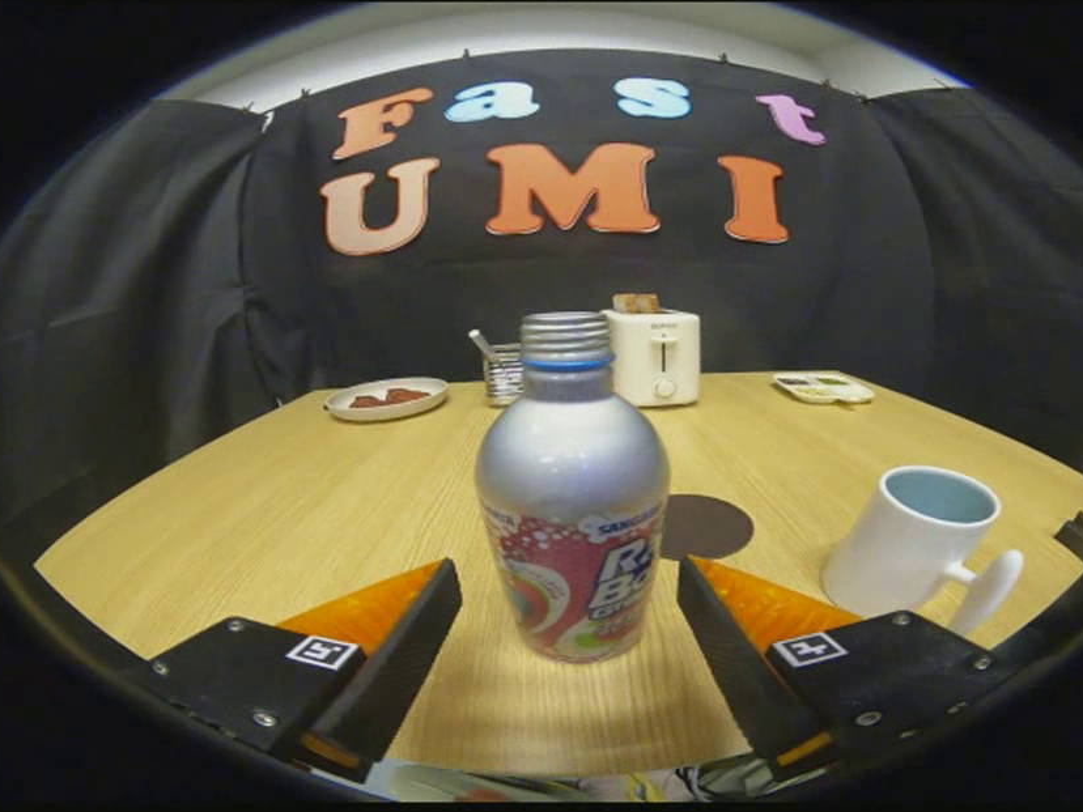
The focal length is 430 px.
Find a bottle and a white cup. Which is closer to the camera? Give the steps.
Bottle: pixel (573, 463), depth ≈ 12.8 cm
White cup: pixel (904, 551), depth ≈ 15.6 cm
Compare the depths: 12.8 < 15.6
Closer: bottle
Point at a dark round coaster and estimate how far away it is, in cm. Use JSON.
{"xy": [706, 524], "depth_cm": 30.1}
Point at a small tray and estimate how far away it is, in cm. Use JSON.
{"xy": [811, 385], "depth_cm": 64.2}
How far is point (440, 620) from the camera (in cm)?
12.5
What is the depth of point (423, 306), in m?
0.878
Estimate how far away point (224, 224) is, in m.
0.692
